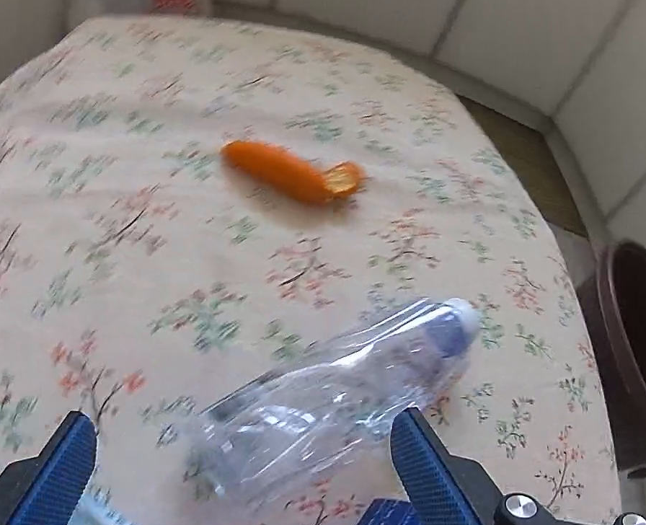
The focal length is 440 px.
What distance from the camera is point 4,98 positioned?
30.0 cm

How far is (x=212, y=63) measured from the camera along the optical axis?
405 millimetres

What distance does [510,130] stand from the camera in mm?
1118

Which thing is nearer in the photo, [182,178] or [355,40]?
[182,178]

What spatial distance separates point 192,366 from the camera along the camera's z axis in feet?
0.759

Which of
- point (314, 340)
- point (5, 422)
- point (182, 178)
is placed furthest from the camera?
point (182, 178)

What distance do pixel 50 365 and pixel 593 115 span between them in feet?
3.989

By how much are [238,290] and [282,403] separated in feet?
0.310

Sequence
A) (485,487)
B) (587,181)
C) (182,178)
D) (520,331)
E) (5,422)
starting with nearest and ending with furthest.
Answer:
(485,487) → (5,422) → (182,178) → (520,331) → (587,181)

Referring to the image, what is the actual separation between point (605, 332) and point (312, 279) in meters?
0.289

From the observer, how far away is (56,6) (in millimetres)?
618

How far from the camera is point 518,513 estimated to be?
0.072 metres

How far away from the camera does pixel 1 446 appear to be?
168 millimetres

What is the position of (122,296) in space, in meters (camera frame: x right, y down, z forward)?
(-0.116, 0.019, 0.240)

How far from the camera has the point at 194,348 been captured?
238 mm

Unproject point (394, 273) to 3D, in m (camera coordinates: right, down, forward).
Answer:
(0.051, 0.007, 0.318)

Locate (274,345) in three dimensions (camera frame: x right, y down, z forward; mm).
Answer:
(-28, 48, 256)

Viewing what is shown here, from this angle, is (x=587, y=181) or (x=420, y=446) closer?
(x=420, y=446)

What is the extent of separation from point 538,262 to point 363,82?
263mm

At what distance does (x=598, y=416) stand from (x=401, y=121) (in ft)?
1.112

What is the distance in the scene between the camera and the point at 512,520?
0.232 feet

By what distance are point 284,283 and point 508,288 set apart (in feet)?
0.650

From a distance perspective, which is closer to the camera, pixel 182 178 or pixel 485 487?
pixel 485 487
